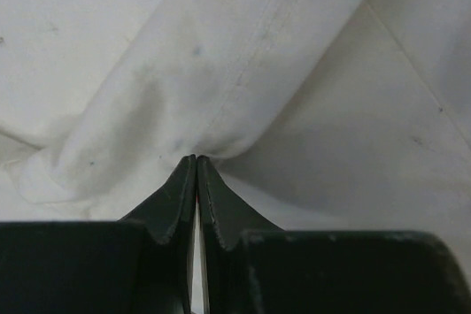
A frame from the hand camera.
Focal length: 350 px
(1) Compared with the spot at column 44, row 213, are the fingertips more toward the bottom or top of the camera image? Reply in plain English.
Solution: The fingertips are closer to the top edge than the spot at column 44, row 213.
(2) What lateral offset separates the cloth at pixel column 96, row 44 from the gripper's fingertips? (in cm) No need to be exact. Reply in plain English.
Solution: My estimate is 4 centimeters left.
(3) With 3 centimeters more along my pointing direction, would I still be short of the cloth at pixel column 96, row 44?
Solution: Yes.
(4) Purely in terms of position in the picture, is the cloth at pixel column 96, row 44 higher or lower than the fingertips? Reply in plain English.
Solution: The cloth at pixel column 96, row 44 is higher in the picture.
